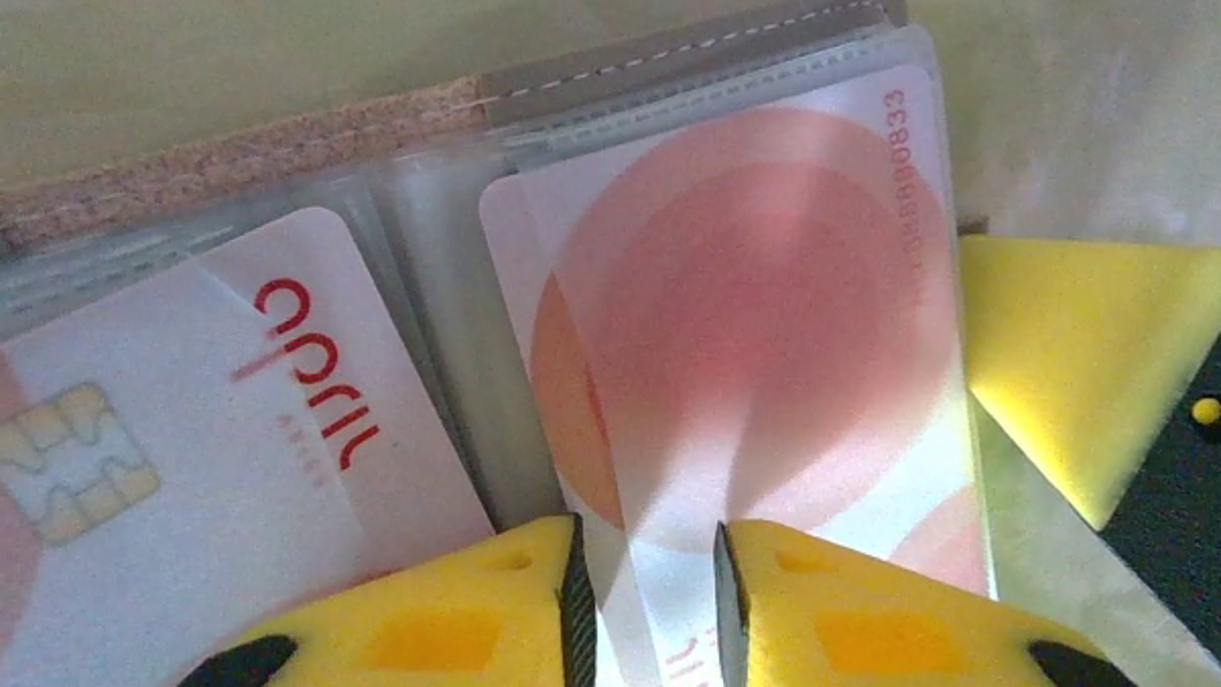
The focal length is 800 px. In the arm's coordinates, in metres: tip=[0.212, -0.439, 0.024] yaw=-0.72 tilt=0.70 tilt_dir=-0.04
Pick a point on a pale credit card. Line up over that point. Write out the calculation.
Pale credit card: pixel (752, 362)
Where the gripper would land: (659, 509)
Gap right in the image ≈ 0.006 m
Gap up in the image ≈ 0.019 m
Image right, in the arm's axes = (cos(yaw), sin(yaw)) = (cos(-0.72), sin(-0.72)) = (0.752, -0.659)
Image up, in the arm's axes = (-sin(yaw), cos(yaw)) = (0.659, 0.752)
Move = gap right × image right + gap up × image up = 0.006 × (0.752, -0.659) + 0.019 × (0.659, 0.752) = (0.017, 0.010) m
New position = tip + move = (0.212, -0.439) + (0.017, 0.010) = (0.229, -0.429) m
Length of the move = √(0.017² + 0.010²) = 0.01972 m
Lined up before the move (within 0.02 m)? 0.01972 < 0.02, so yes
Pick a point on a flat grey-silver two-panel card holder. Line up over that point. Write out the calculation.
Flat grey-silver two-panel card holder: pixel (691, 47)
Where the gripper would land: (659, 509)
Gap right in the image ≈ 0.008 m
Gap up in the image ≈ 0.056 m
Image right, in the arm's axes = (cos(yaw), sin(yaw)) = (cos(-0.72), sin(-0.72)) = (0.752, -0.659)
Image up, in the arm's axes = (-sin(yaw), cos(yaw)) = (0.659, 0.752)
Move = gap right × image right + gap up × image up = 0.008 × (0.752, -0.659) + 0.056 × (0.659, 0.752) = (0.043, 0.037) m
New position = tip + move = (0.212, -0.439) + (0.043, 0.037) = (0.255, -0.402) m
Length of the move = √(0.043² + 0.037²) = 0.057 m
Lined up before the move (within 0.02 m)? 0.057 ≥ 0.02, so no
